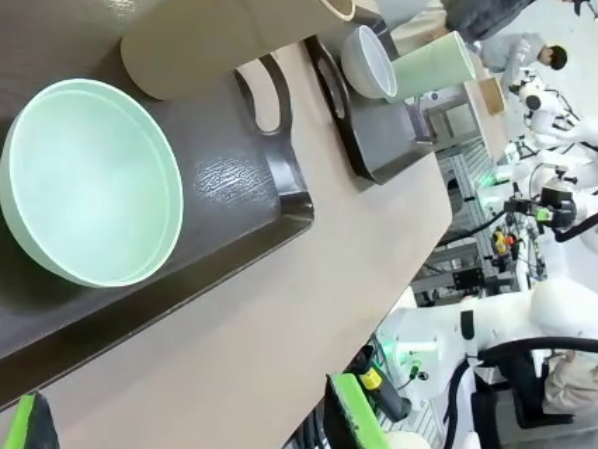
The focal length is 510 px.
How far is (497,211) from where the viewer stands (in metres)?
2.388

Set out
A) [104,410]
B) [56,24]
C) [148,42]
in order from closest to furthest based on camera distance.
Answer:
[104,410] < [56,24] < [148,42]

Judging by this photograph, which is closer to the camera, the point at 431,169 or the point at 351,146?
the point at 351,146

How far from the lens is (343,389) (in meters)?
0.134

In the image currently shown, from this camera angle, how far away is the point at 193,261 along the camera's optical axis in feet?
1.220

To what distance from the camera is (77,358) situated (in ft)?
0.814

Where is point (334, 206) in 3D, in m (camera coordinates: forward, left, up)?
(0.604, -0.043, 0.021)

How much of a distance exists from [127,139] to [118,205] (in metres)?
0.042

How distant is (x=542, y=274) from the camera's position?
2.438 metres

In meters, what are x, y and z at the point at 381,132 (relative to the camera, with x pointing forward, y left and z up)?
(0.807, -0.134, 0.147)

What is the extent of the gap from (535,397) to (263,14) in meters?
2.930

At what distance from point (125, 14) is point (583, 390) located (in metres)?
2.871

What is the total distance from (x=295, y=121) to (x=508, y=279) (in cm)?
213.6

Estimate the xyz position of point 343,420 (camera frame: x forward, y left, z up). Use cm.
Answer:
(12.6, -1.3, -5.1)

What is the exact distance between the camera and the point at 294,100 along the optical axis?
59.0cm

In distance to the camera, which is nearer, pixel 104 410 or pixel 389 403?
pixel 104 410

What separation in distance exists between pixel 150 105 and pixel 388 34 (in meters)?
0.713

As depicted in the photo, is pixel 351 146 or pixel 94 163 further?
pixel 351 146

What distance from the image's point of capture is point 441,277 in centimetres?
249.8

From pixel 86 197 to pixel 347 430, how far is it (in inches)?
9.09

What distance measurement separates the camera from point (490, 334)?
0.909 m

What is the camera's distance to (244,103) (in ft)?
1.600

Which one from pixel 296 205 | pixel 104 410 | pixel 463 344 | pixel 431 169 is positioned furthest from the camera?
pixel 431 169
